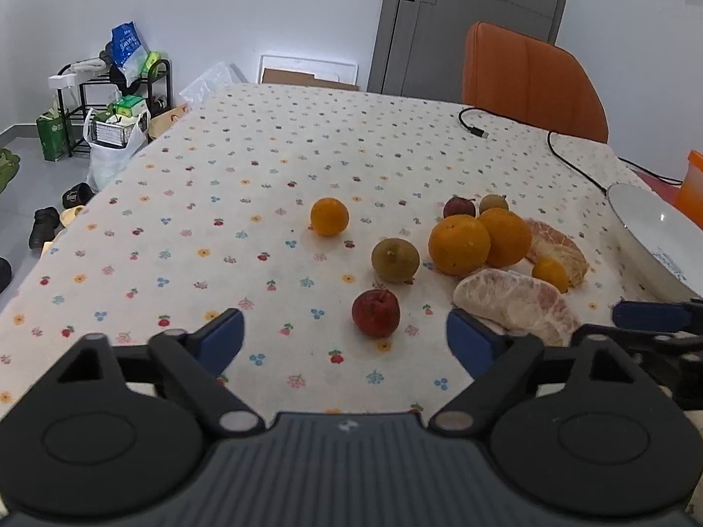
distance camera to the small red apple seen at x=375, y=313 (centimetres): 17.7
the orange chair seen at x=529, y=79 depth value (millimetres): 695
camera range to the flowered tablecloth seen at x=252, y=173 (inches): 11.7
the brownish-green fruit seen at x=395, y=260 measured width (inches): 1.1
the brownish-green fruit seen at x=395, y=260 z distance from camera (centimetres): 20.8
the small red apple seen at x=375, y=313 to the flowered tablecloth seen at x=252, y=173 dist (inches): 6.9
